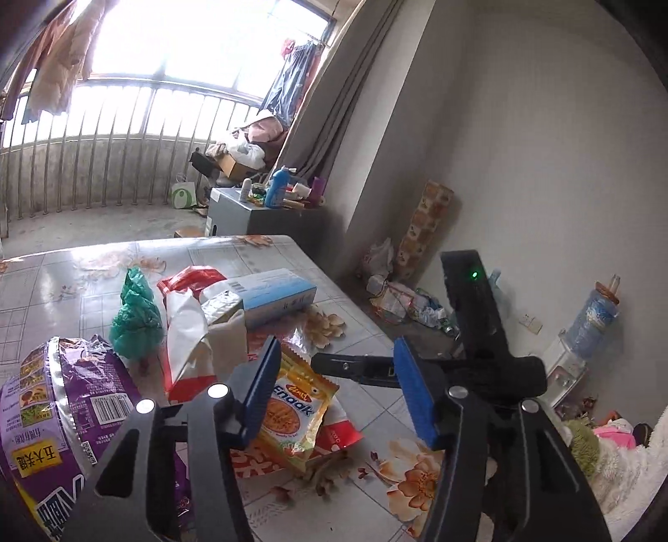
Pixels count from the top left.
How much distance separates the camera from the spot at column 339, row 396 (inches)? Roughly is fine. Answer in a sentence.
The range from the camera to the spot at column 339, row 396 is 10 inches.

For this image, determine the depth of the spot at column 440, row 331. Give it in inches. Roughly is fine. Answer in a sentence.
The z-distance from the camera to the spot at column 440, row 331 is 57 inches.

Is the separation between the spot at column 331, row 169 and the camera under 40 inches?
no

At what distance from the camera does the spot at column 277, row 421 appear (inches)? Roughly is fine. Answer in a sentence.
The z-distance from the camera to the spot at column 277, row 421 is 7 inches.

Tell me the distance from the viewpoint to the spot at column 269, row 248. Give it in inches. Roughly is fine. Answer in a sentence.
From the look of it, the spot at column 269, row 248 is 20 inches from the camera.

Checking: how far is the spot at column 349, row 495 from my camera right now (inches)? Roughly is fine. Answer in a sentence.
Seen from the camera, the spot at column 349, row 495 lies at a depth of 6 inches.

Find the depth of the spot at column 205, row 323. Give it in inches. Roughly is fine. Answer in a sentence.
The camera is separated from the spot at column 205, row 323 by 6 inches.

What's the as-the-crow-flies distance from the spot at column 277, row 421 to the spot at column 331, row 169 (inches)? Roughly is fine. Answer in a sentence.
Measured in 3D, the distance from the spot at column 277, row 421 to the spot at column 331, row 169 is 60 inches.

